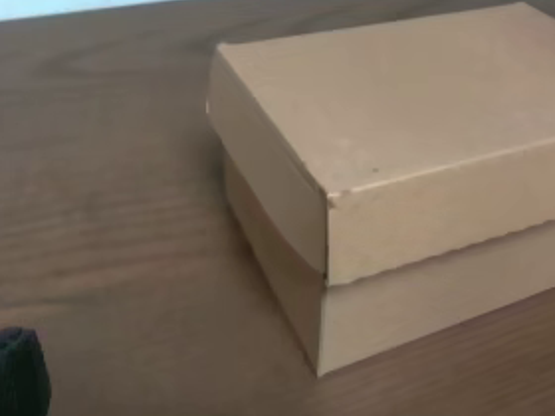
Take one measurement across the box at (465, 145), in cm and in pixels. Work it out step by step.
True span: about 15.6 cm
Endpoints: (418, 20), (523, 296)
Span in pixels = sqrt((523 - 418)^2 + (296 - 20)^2) = 295 px
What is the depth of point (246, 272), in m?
0.337
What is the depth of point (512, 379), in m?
0.292
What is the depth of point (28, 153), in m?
0.409
